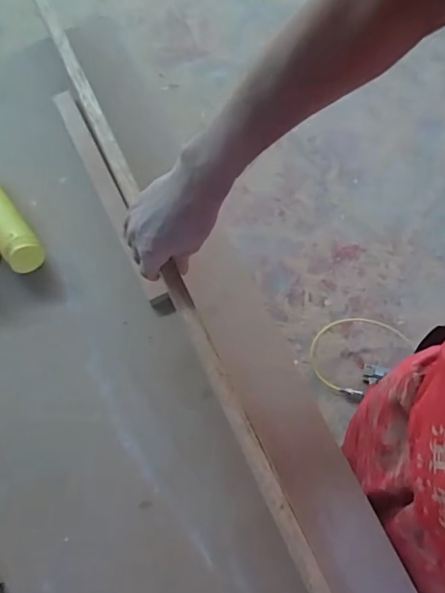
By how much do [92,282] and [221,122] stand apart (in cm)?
32.9

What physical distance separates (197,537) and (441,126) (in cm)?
167.5

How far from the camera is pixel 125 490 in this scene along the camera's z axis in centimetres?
54.4

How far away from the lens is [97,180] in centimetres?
73.2

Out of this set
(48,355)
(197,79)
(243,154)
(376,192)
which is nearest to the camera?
(243,154)

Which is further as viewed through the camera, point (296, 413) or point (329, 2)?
point (296, 413)

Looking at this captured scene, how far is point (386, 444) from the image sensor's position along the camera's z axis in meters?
0.562

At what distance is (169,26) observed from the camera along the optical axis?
7.146 feet

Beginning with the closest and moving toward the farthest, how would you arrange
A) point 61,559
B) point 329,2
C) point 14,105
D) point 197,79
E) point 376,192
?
point 329,2 < point 61,559 < point 14,105 < point 376,192 < point 197,79

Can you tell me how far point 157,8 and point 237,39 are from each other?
49.2 cm

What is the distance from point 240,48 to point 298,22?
5.858 ft

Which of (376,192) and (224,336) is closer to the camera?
(224,336)

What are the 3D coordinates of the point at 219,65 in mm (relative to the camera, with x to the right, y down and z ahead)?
(-16, -892, 1954)

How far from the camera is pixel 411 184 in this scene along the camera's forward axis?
166.3 cm

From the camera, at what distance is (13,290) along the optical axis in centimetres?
66.8

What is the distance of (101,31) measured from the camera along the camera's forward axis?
2050 millimetres

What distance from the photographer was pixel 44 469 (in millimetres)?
564

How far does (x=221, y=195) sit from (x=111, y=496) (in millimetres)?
374

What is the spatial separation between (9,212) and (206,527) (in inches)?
19.88

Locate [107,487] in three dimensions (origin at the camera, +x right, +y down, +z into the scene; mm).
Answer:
(-143, 237, 549)

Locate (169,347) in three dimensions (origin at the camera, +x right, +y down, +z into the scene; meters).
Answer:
(-0.073, 0.072, 0.628)

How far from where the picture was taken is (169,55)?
2.103 m

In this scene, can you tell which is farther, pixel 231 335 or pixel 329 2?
pixel 231 335
